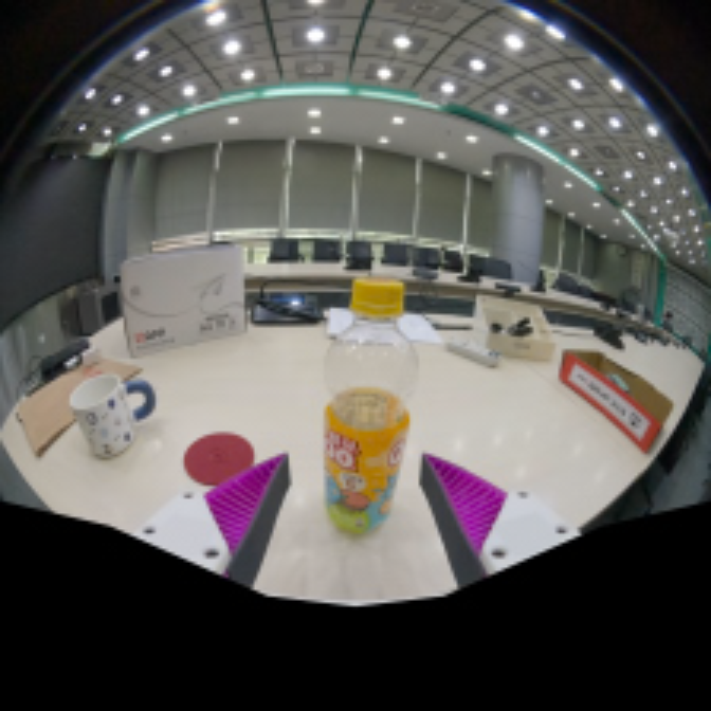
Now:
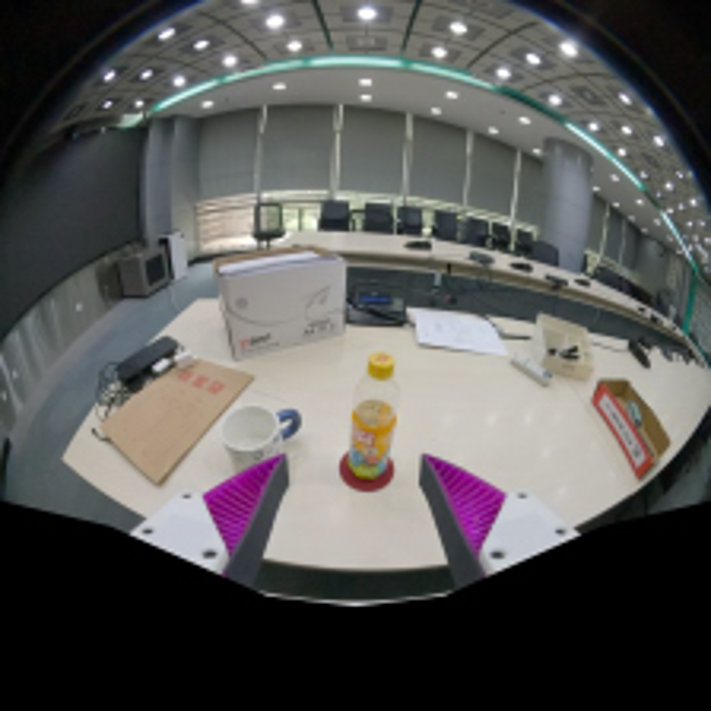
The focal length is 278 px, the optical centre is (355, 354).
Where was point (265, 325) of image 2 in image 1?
[158, 317]
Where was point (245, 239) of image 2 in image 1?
hidden
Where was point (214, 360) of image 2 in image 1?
[114, 357]
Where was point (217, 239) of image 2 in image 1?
hidden
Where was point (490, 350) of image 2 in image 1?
[420, 338]
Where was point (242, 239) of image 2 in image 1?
hidden
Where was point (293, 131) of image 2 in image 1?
[245, 168]
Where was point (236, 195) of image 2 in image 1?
[190, 233]
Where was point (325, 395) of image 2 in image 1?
[202, 383]
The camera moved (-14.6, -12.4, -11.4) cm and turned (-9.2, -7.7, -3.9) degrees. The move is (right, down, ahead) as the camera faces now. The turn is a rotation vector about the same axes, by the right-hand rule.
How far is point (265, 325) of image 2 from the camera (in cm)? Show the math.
Match in image 1: (158, 317)
Lens distortion: too large to triangulate
Depth by eye ≈ 65.6 cm
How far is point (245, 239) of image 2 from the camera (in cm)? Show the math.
Match in image 1: hidden, so can't triangulate
Depth by eye ≈ 468.6 cm
